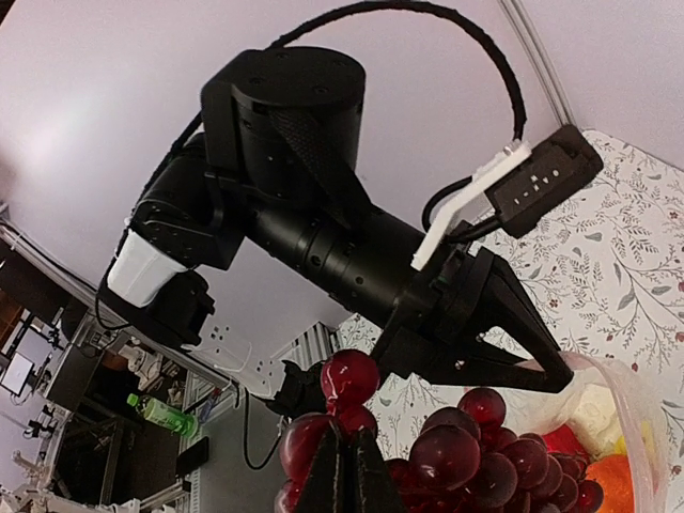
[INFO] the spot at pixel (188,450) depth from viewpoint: 846 mm.
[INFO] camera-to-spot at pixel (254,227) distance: 209 mm.
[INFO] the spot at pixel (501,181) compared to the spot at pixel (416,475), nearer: The spot at pixel (416,475).
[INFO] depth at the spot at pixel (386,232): 185 mm.
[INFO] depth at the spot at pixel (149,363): 1266 mm.
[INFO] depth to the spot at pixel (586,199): 538 mm.
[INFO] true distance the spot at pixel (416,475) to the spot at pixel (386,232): 119 mm.
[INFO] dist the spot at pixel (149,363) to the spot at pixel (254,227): 1358 mm.
